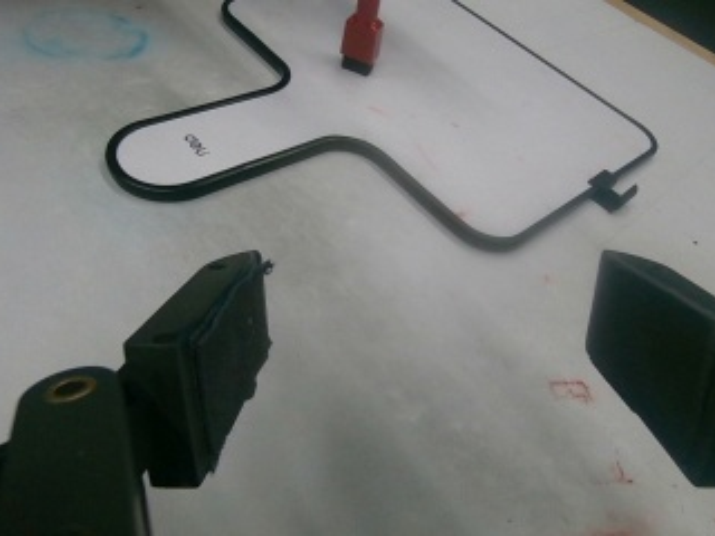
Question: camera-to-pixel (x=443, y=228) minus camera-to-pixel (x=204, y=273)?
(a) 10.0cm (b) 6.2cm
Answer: (a) 10.0cm

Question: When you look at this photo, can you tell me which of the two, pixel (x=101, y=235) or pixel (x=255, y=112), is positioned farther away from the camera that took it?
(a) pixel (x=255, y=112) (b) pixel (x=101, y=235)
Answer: (a) pixel (x=255, y=112)

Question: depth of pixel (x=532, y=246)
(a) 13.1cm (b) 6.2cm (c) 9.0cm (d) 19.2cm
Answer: (d) 19.2cm

